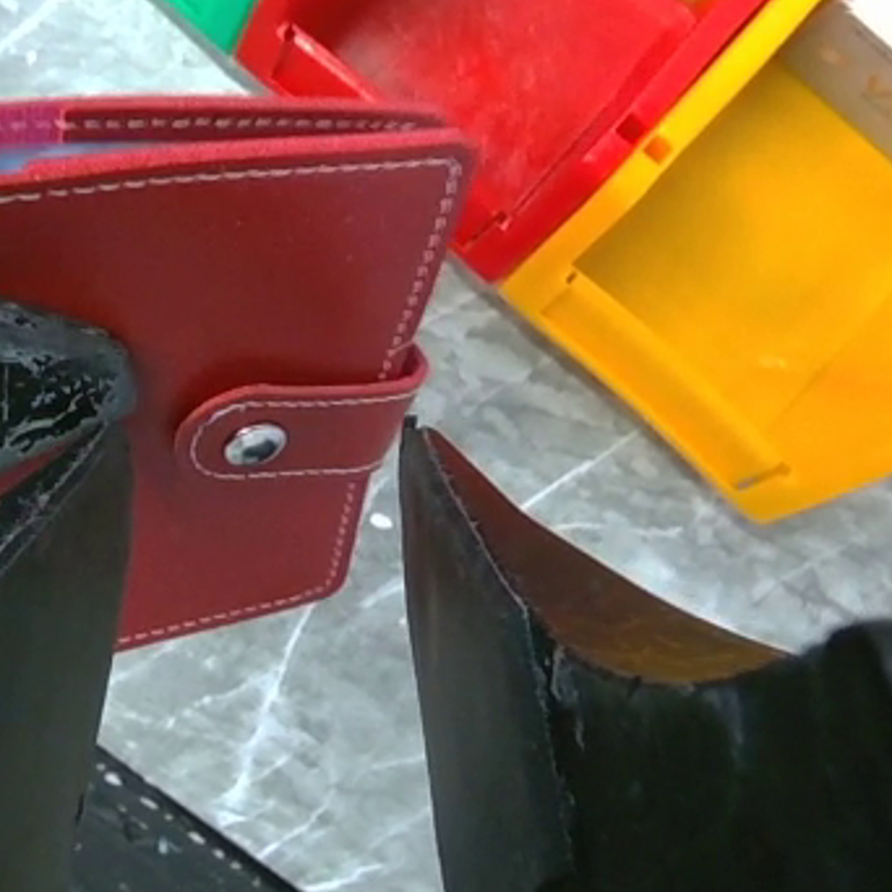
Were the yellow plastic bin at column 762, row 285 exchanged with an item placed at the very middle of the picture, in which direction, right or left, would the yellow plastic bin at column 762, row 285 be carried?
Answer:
Left
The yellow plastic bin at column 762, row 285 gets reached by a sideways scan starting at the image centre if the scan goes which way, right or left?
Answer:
Right
